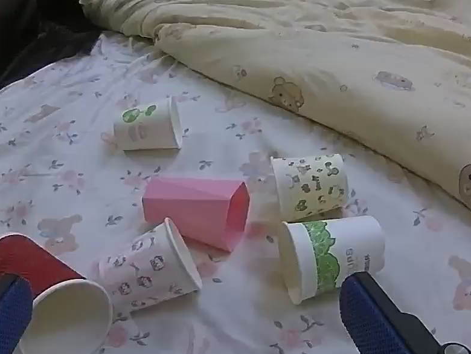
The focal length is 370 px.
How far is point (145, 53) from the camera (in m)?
0.77
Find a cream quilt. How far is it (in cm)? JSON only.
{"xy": [443, 57], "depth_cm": 46.7}
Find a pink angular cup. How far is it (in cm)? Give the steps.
Position in the image: (195, 209)
Opposite edges: (193, 239), (197, 178)
Apparent size = √((197 - 193)² + (239 - 178)²) = 61 px
Physical size ≈ 5.8 cm
Depth = focal length × physical size / apparent size = 370 × 5.8 / 61 = 35.2 cm
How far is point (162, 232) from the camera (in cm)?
29.3
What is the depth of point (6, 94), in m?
0.65
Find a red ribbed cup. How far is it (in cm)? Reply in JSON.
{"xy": [44, 301], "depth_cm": 24.9}
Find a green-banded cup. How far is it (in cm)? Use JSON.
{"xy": [329, 255], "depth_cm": 26.5}
